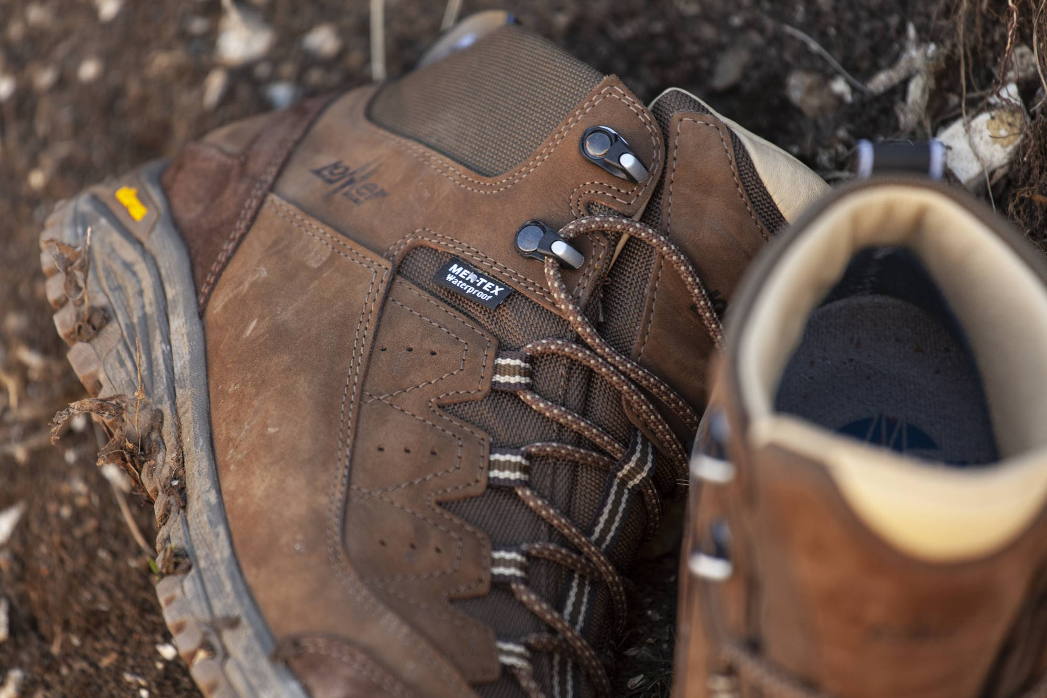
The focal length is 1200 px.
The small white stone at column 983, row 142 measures 2.4 cm across.
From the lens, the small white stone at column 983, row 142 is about 46.9 cm away.
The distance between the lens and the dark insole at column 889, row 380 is 37.6 cm.
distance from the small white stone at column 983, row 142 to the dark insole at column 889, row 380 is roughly 14.6 cm
